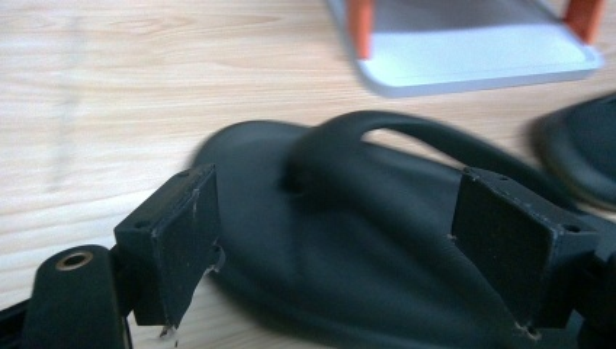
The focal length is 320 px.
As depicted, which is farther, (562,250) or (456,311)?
(456,311)

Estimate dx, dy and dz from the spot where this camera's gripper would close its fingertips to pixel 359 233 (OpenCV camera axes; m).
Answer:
(0.018, 0.024, 0.057)

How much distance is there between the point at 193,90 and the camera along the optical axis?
21.9 cm

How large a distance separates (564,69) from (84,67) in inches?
15.29

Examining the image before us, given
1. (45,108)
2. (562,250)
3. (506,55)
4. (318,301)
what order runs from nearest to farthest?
(562,250), (318,301), (45,108), (506,55)

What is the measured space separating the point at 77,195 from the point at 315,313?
14.2 cm

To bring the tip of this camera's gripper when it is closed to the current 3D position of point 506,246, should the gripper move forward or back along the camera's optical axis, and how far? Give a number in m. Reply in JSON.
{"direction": "back", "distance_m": 0.037}

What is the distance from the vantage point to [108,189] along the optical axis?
174 mm

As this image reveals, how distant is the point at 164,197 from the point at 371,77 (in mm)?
195

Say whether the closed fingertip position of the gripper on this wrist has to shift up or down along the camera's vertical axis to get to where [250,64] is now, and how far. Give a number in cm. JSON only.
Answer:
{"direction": "up", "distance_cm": 9.1}

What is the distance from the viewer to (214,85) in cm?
22.4

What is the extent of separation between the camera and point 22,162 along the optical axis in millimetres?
175

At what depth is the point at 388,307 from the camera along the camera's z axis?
153 millimetres

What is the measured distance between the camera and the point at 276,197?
0.182 metres

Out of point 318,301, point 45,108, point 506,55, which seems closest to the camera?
point 318,301

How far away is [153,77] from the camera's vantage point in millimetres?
220

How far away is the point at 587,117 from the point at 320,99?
196 millimetres

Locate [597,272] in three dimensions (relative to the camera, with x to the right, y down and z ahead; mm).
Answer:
(58, 20, 63)

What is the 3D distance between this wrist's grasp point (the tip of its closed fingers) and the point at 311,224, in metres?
0.065

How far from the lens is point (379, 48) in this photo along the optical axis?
0.843 ft

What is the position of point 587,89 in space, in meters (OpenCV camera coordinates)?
(0.256, -0.078, 0.286)

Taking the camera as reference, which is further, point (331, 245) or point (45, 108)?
point (45, 108)

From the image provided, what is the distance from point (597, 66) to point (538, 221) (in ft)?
1.069

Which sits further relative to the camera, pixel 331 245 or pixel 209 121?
pixel 209 121

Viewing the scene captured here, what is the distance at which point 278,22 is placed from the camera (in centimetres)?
27.0

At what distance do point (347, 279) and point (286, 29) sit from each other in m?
0.210

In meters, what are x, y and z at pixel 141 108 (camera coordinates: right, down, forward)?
(-0.109, -0.044, 0.205)
